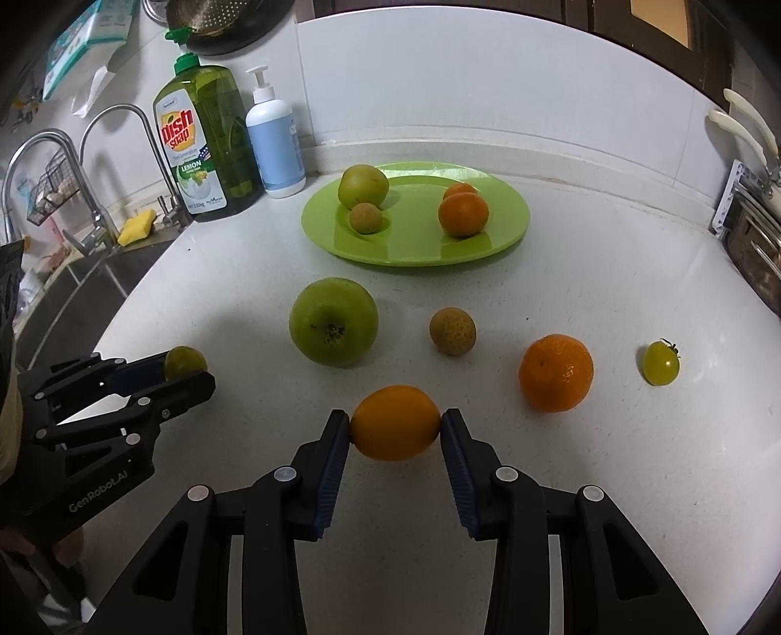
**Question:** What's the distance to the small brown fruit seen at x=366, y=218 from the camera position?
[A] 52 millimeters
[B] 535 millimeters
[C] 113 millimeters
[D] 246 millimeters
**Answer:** D

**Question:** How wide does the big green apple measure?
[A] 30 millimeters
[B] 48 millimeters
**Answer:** B

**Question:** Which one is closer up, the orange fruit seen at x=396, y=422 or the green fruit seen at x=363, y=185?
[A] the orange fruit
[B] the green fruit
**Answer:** A

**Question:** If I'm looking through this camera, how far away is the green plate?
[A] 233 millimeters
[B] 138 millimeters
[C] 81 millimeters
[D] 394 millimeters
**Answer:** A

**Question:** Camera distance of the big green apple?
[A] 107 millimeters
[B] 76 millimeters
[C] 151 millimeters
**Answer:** C

